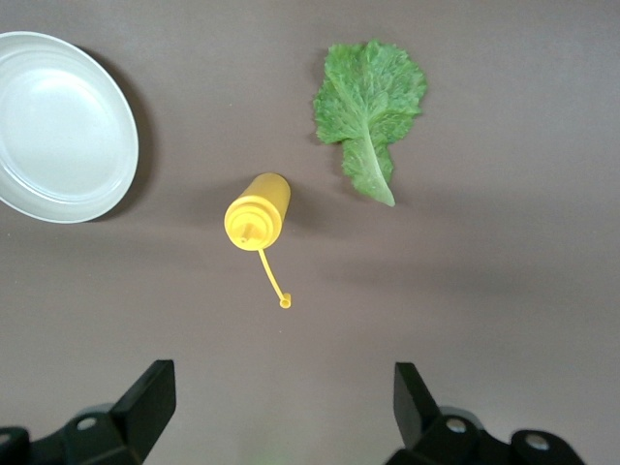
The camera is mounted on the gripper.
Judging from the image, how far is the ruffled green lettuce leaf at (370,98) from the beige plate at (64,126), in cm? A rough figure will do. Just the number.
34

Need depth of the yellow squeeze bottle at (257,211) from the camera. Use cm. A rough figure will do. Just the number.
30

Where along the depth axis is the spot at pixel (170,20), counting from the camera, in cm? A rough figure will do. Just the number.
39

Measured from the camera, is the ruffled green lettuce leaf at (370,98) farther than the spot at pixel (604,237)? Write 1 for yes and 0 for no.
0

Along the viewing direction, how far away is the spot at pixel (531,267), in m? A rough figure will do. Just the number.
0.47

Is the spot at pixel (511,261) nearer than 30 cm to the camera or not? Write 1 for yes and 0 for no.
0

